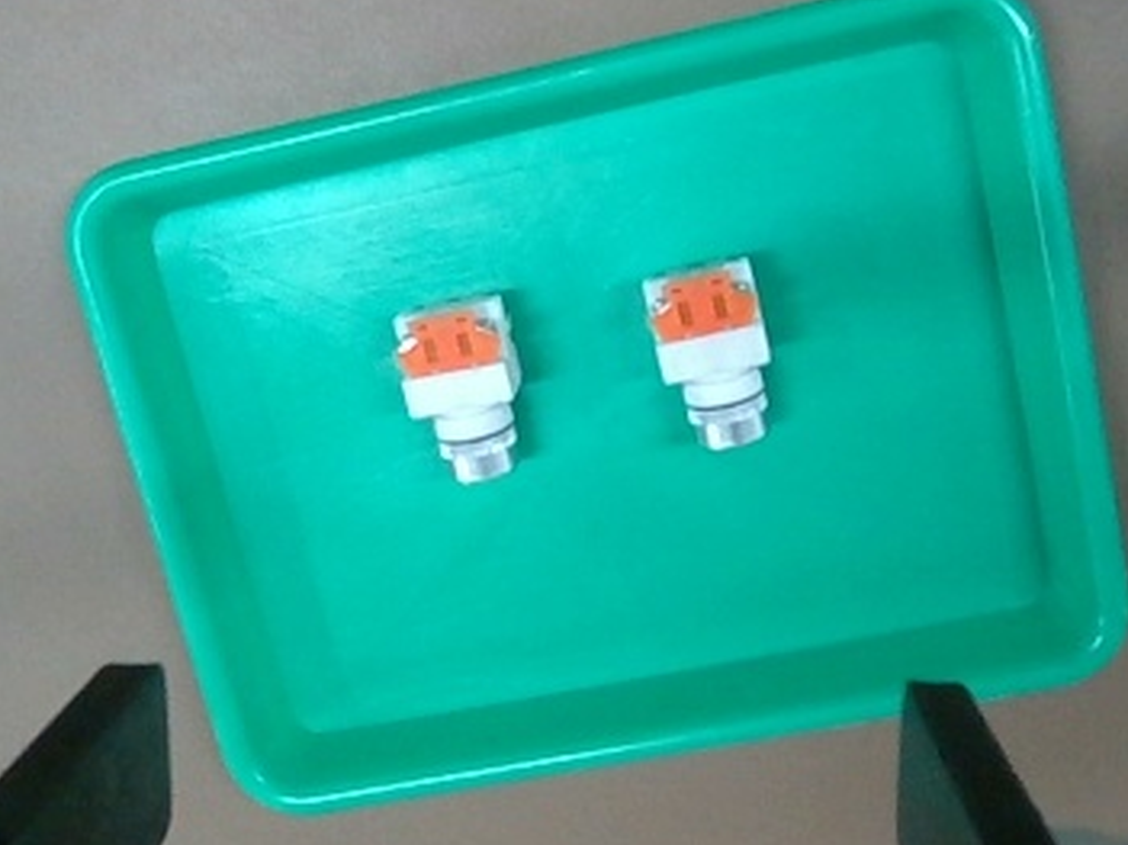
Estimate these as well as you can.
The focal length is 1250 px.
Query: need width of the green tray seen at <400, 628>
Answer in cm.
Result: 33.4 centimeters.
